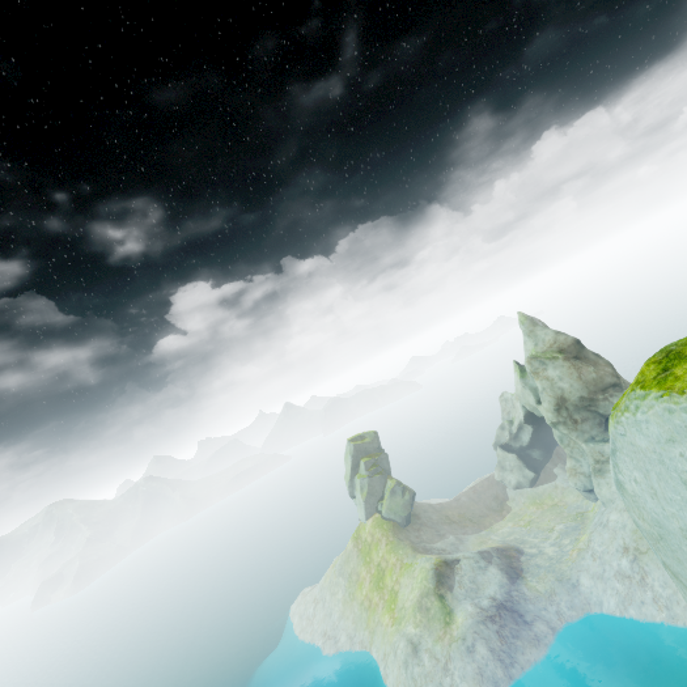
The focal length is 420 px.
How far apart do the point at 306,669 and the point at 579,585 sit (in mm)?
45021

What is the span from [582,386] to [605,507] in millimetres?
16536

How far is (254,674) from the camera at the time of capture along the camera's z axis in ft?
265

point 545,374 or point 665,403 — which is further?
point 545,374

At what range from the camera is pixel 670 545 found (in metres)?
2.88

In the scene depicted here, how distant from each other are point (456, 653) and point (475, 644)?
2575 millimetres

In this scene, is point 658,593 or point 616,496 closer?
point 658,593

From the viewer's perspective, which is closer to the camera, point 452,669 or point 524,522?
point 452,669

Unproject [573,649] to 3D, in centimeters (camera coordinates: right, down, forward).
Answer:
(2583, 3407, 4938)

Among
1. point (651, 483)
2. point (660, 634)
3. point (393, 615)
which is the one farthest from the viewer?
point (393, 615)

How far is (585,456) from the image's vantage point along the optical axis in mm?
64017

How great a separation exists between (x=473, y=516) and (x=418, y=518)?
34.3 feet

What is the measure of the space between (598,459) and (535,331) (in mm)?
20628

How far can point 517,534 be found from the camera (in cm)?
6987

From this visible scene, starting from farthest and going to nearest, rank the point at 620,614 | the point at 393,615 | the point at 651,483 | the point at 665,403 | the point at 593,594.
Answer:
1. the point at 393,615
2. the point at 593,594
3. the point at 620,614
4. the point at 651,483
5. the point at 665,403

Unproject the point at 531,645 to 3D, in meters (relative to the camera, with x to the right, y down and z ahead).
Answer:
(21.65, 34.44, 50.53)

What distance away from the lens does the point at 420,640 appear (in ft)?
183

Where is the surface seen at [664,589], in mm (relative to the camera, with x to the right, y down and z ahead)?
(34503, 26256, 46957)

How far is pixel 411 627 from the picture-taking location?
57.6 meters

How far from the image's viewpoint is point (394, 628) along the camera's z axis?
60917 mm

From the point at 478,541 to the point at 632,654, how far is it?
2732 centimetres

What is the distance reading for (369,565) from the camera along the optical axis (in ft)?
243

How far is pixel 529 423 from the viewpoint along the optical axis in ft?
256
